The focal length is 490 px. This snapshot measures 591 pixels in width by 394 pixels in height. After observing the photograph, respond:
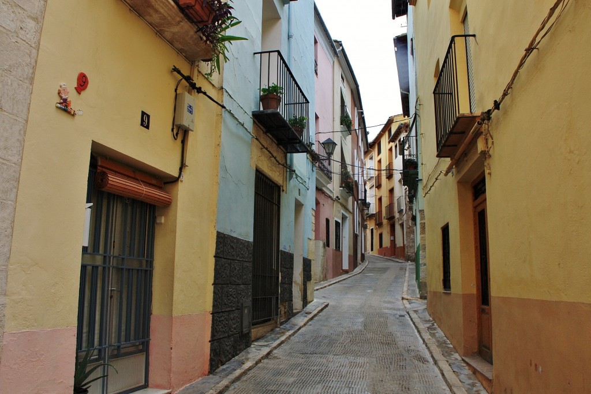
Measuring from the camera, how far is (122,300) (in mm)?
5035

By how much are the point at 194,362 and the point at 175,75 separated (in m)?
3.43

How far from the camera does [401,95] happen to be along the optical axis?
2300cm

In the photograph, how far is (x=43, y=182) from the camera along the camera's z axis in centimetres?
366

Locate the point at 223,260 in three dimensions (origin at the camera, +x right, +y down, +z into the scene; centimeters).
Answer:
(-99, 88, 671)

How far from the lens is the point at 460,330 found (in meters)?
7.30

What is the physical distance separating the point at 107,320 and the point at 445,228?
6472 millimetres

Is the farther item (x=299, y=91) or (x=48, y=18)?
(x=299, y=91)

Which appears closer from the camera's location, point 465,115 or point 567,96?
point 567,96

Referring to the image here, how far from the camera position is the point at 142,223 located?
5.39 metres

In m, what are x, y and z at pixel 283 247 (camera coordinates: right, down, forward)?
(-0.24, 1.02, 9.87)

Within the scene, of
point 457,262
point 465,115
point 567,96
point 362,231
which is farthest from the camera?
point 362,231

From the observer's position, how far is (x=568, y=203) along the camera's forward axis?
3426mm

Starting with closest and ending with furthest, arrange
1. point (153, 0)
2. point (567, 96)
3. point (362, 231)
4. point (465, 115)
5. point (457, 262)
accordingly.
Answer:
1. point (567, 96)
2. point (153, 0)
3. point (465, 115)
4. point (457, 262)
5. point (362, 231)

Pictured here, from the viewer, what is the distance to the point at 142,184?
5109mm

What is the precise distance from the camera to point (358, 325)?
10094 millimetres

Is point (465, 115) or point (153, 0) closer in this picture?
point (153, 0)

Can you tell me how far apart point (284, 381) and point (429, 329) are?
424cm

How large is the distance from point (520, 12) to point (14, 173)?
14.2 ft

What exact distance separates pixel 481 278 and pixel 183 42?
522 centimetres

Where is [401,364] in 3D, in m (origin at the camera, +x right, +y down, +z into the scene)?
(1.55, 2.45, 7.07)

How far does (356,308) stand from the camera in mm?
12312

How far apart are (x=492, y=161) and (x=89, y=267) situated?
172 inches
